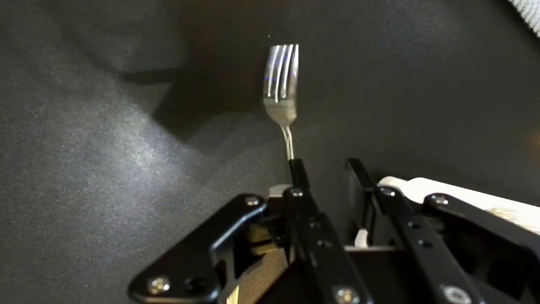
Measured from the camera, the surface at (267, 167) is 0.254m away.
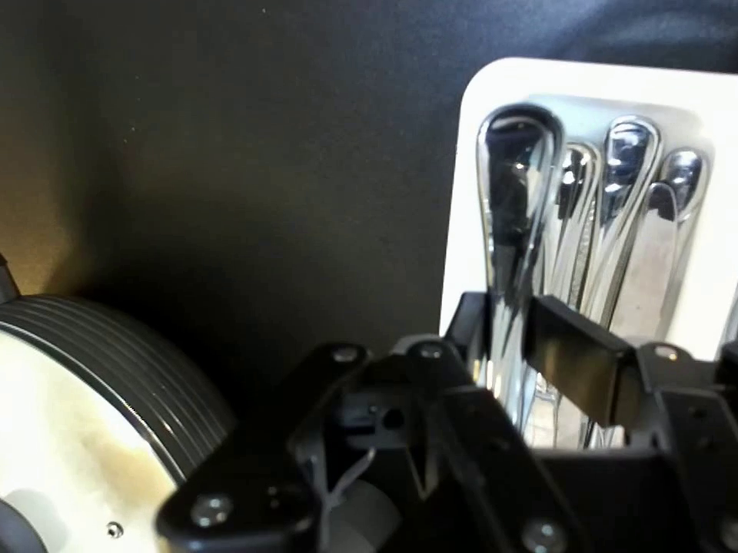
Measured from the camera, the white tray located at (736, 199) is 0.197m away.
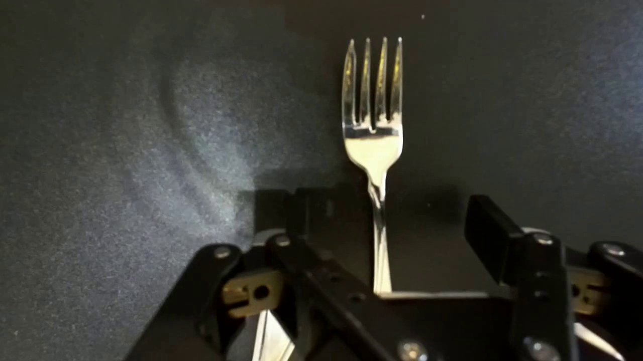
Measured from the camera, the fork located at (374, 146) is 0.168m away.
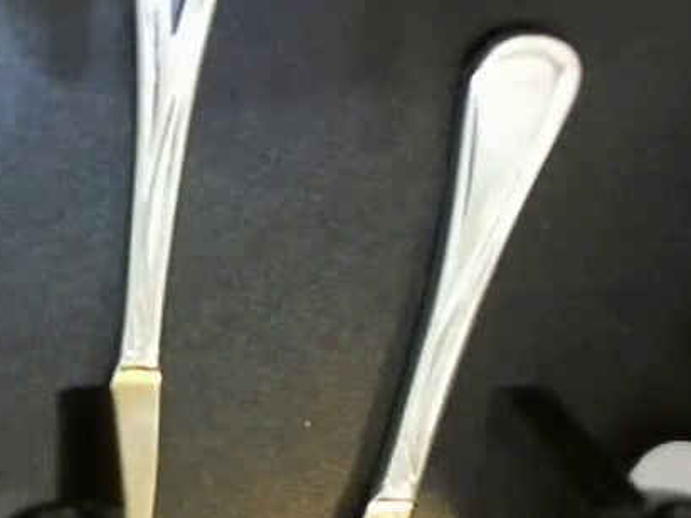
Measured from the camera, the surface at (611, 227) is 0.293m away.
